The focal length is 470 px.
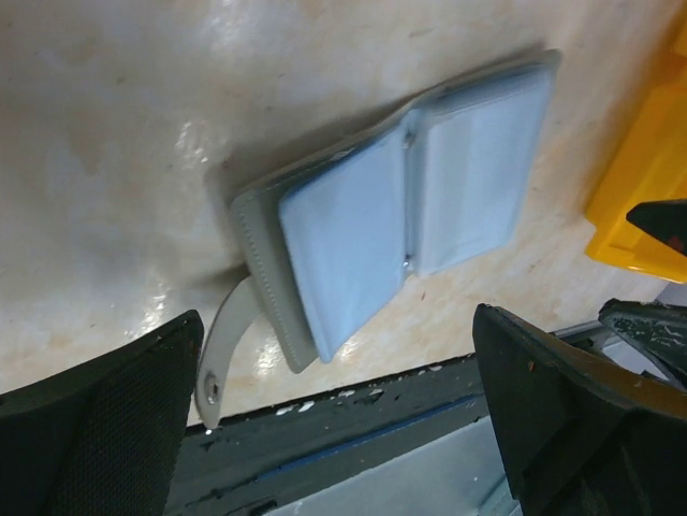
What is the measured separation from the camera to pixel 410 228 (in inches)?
8.48

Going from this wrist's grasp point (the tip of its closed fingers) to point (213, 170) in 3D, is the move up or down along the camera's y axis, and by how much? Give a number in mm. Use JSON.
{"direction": "up", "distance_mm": 48}

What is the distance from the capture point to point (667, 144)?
0.26 m

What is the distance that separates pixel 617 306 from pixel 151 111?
0.20 metres

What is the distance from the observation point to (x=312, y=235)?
162mm

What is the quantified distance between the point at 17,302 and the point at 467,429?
1.534 ft

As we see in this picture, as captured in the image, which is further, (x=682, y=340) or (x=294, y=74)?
(x=682, y=340)

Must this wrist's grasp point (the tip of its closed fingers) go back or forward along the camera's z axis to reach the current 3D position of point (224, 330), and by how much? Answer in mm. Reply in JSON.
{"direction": "forward", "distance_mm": 25}

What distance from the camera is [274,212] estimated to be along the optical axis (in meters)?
0.16

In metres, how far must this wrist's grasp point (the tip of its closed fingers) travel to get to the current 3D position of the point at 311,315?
0.04

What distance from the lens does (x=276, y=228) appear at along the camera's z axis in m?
0.16

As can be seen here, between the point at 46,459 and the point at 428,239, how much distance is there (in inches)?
7.10

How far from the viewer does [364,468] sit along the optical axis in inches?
15.54

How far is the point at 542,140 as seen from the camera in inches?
9.94

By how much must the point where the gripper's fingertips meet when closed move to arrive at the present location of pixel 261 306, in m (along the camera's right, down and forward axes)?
(-0.034, 0.001, 0.043)

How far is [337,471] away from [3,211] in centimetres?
31.3

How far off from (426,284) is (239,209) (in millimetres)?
154

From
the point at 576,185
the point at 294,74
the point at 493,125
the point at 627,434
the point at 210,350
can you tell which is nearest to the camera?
the point at 627,434

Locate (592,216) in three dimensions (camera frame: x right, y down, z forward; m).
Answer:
(0.178, -0.030, 0.330)

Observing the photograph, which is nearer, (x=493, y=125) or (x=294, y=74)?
(x=294, y=74)

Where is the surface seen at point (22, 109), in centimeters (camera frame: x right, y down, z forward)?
(-7.8, -3.6, 11.2)

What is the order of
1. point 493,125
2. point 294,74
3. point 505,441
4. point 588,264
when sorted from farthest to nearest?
point 588,264
point 493,125
point 294,74
point 505,441

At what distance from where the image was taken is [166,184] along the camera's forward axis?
0.477 feet

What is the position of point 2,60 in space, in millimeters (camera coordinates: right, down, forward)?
(-77, -45, 104)

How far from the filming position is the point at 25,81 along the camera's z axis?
0.357 ft

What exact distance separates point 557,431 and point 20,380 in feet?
0.55

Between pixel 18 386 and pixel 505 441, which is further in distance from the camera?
pixel 18 386
